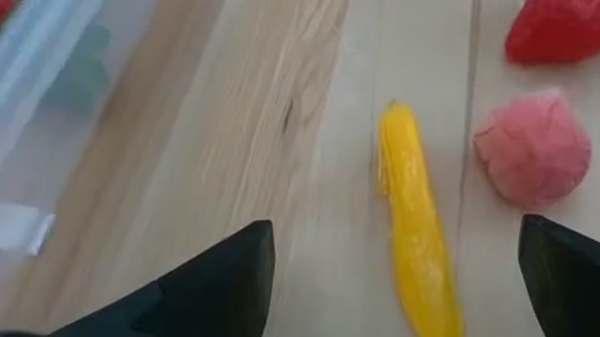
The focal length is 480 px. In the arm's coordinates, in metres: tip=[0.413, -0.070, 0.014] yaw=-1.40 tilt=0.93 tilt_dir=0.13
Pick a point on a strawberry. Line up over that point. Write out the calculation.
Strawberry: at (580, 6)
Going straight down, the gripper lands at: (387, 261)
Offset right in the image: about 0.056 m
Offset up in the image: about 0.068 m
Image right, in the arm's axes = (cos(yaw), sin(yaw)) = (cos(-1.40), sin(-1.40)) = (0.170, -0.985)
Image up, in the arm's axes = (-sin(yaw), cos(yaw)) = (0.985, 0.170)
Move = offset right * image right + offset up * image up = 0.056 * (0.170, -0.985) + 0.068 * (0.985, 0.170) = (0.076, -0.044) m
Goal = tip + move = (0.413, -0.070) + (0.076, -0.044) = (0.489, -0.114) m
Distance to move = sqrt(0.076^2 + (-0.044)^2) = 0.088 m
Lined up to begin with (within 0.02 m)? 0.088 >= 0.02, so no
